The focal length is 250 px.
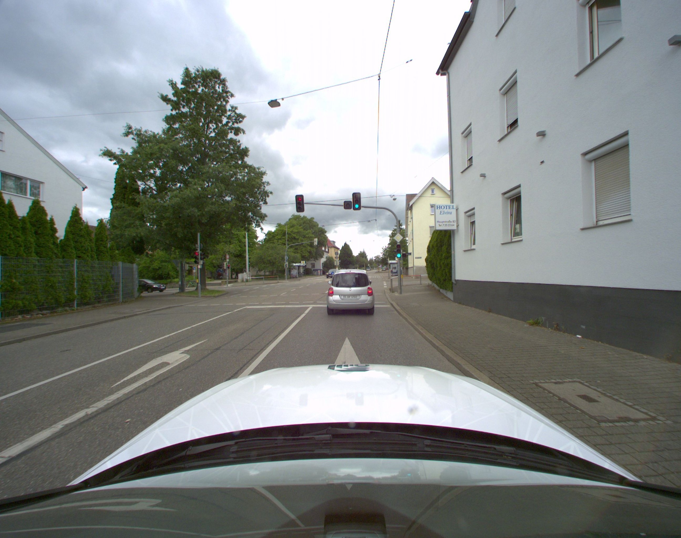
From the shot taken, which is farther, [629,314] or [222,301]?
[222,301]

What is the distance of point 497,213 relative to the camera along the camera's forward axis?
7.47m

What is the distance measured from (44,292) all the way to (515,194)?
1654 centimetres

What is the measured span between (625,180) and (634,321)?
7.31 feet

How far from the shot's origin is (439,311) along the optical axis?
8318 millimetres

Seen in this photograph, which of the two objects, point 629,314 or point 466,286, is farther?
point 466,286

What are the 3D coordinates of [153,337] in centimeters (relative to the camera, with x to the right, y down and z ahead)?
(-481, 172, 639)

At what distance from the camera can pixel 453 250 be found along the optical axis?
1033cm

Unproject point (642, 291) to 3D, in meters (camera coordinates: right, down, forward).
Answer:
(4.57, 0.36, 3.91)

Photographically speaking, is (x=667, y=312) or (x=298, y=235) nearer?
(x=667, y=312)

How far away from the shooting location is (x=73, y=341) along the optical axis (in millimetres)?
6254

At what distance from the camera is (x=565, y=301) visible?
5.28 meters

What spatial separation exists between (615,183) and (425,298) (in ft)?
28.3

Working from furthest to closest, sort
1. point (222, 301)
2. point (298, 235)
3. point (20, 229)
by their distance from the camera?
point (298, 235), point (222, 301), point (20, 229)

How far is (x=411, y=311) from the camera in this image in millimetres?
8688

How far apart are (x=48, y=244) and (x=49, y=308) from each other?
2518 mm

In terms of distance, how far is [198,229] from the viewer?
18.4 metres

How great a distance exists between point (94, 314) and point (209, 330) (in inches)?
273

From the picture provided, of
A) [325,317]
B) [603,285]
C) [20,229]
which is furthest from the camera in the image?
[20,229]

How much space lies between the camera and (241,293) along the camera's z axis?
782 inches

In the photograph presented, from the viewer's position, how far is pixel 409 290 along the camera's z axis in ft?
54.6

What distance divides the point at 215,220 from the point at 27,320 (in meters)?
15.3

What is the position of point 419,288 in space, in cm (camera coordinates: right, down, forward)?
(507, 144, 1746)
